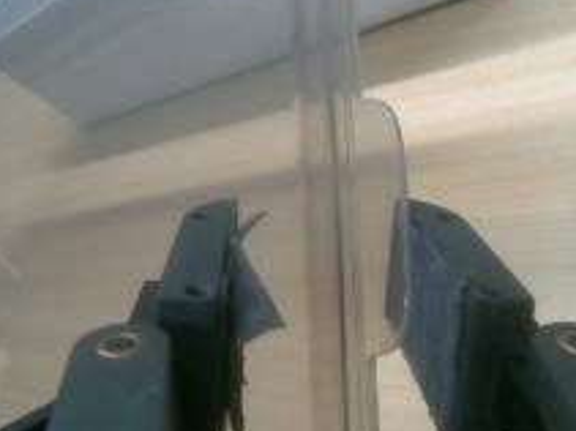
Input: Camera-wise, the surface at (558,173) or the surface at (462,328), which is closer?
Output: The surface at (462,328)
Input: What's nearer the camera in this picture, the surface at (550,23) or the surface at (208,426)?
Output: The surface at (208,426)
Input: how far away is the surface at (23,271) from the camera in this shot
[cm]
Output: 22.2 cm
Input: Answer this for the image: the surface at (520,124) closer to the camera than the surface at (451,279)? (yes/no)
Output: No
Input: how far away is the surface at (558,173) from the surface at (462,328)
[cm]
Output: 11.3 cm
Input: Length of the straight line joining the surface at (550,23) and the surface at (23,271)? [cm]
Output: 20.7 cm
